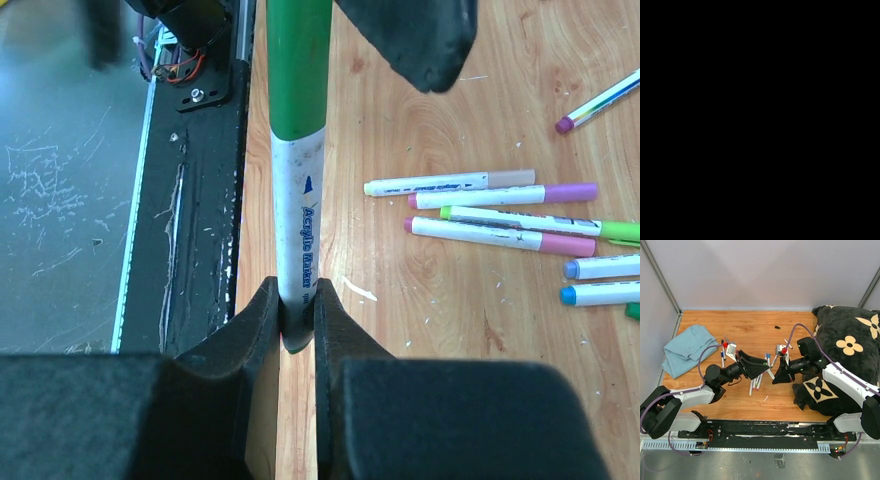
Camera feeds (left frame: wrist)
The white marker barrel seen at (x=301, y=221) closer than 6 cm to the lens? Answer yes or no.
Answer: No.
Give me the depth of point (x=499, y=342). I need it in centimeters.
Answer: About 25.7 cm.
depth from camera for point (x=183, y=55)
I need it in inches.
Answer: About 17.5 in from the camera.
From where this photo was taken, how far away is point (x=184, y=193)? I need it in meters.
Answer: It's about 0.393 m away.
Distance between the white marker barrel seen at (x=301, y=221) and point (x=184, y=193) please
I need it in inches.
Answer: I get 12.9 in.
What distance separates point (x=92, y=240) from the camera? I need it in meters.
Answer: Depth: 0.423 m.
